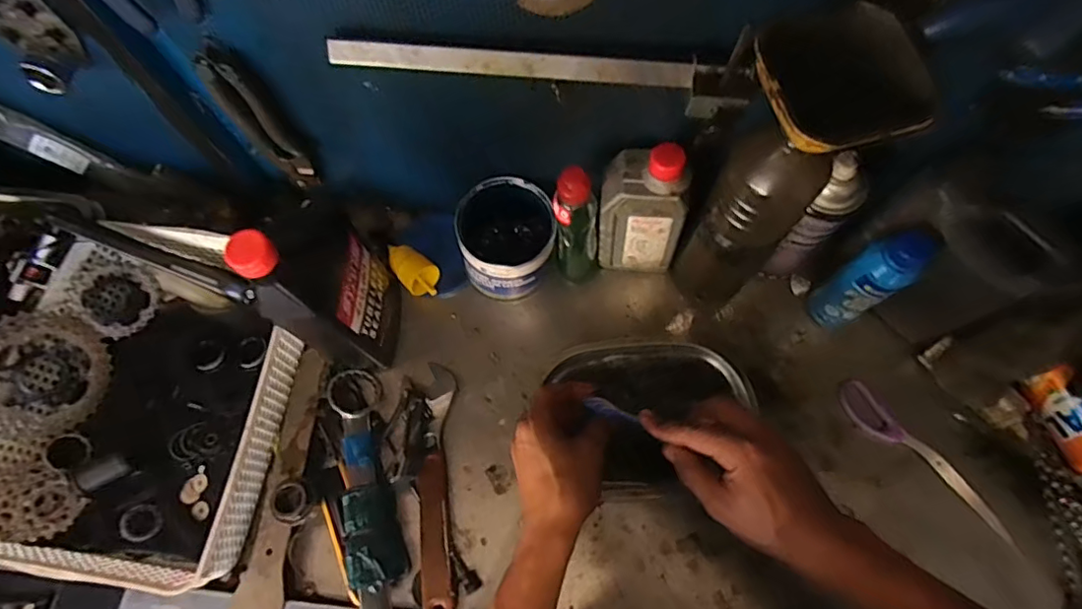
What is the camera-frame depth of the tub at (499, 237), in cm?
60.3
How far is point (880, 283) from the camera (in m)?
0.509
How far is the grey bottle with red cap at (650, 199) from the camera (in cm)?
54.8
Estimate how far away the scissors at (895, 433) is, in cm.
54.1
